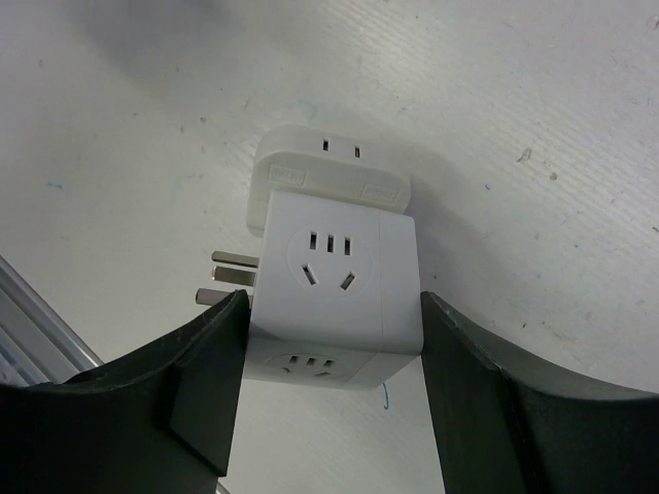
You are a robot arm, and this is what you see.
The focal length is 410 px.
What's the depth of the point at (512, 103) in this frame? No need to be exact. Roughly 0.17 m.
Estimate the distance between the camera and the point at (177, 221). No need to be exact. I'd estimate 0.25 m.
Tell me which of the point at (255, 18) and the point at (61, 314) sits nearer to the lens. I'd say the point at (255, 18).
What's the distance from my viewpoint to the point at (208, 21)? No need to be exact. Roughly 0.22 m.
